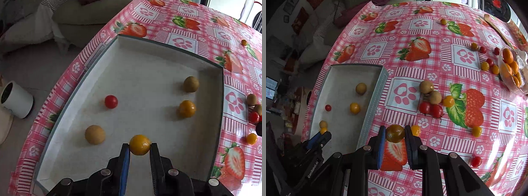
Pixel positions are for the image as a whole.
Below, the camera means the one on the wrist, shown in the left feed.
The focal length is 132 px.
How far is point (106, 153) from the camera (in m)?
0.170
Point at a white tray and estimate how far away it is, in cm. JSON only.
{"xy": [160, 57], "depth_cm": 23.5}
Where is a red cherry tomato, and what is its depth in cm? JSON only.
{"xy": [111, 101], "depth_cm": 18.1}
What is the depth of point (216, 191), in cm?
5.4
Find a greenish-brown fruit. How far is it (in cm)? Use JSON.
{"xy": [191, 84], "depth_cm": 18.9}
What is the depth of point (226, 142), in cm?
17.5
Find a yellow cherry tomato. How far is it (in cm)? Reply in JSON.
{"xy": [140, 144], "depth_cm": 11.6}
